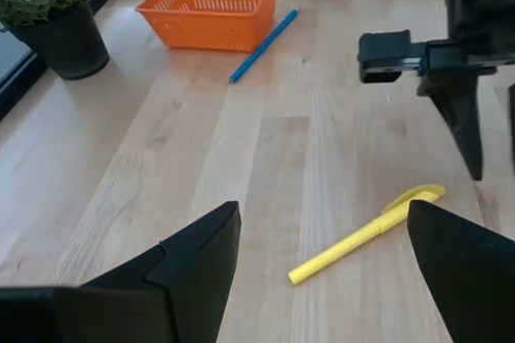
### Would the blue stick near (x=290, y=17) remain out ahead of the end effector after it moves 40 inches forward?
No.

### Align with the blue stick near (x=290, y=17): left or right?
Left.

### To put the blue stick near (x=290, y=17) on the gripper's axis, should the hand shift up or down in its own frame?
Up.

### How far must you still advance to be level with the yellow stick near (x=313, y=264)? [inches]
4.0 inches.

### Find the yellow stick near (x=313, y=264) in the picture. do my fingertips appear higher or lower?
Higher.

